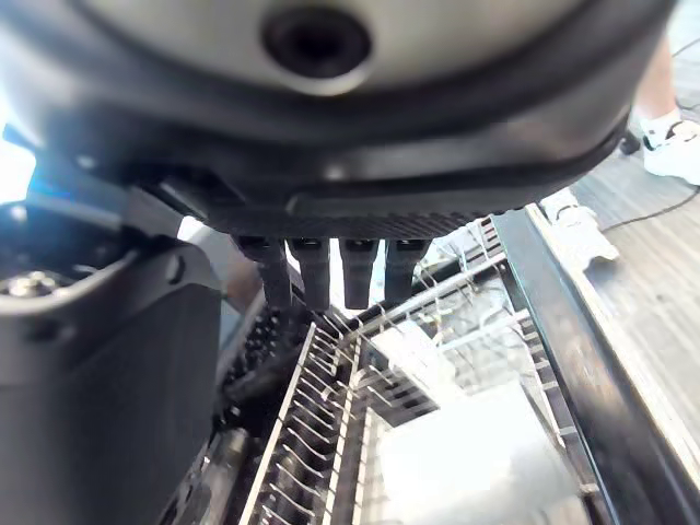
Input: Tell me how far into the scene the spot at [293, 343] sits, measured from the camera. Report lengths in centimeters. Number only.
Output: 48.1
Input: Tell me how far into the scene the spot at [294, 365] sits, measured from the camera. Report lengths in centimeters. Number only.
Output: 46.1
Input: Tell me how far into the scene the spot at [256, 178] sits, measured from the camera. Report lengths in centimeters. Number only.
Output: 5.7
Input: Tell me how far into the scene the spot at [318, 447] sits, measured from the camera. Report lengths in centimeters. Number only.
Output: 40.6
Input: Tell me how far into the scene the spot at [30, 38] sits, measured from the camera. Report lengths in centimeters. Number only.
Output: 3.8
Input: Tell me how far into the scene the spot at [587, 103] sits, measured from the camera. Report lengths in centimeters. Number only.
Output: 4.8
